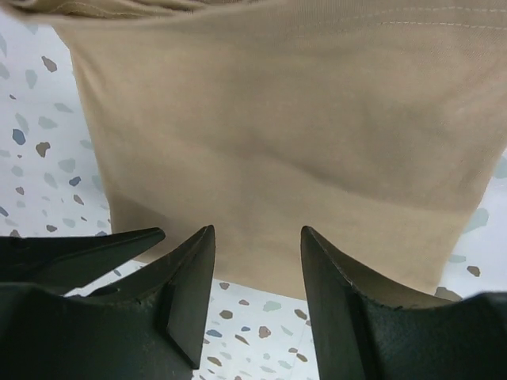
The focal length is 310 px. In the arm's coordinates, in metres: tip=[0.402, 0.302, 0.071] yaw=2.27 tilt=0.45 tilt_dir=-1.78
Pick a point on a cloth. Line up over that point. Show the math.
Cloth: pixel (261, 119)
Where the gripper would land: (283, 180)
Error right in the image ≈ -0.013 m
Error up in the image ≈ 0.039 m
Image right, in the arm's axes = (cos(yaw), sin(yaw)) = (cos(2.27), sin(2.27)) = (-0.644, 0.765)
Image up, in the arm's axes = (-sin(yaw), cos(yaw)) = (-0.765, -0.644)
Move = error right × image right + error up × image up = -0.013 × (-0.644, 0.765) + 0.039 × (-0.765, -0.644) = (-0.021, -0.035) m
Target = tip + move = (0.402, 0.302) + (-0.021, -0.035) = (0.381, 0.267) m
Distance to move = √((-0.021)² + (-0.035)²) = 0.041 m
Lined up before the move (within 0.02 m)? 0.041 ≥ 0.02, so no
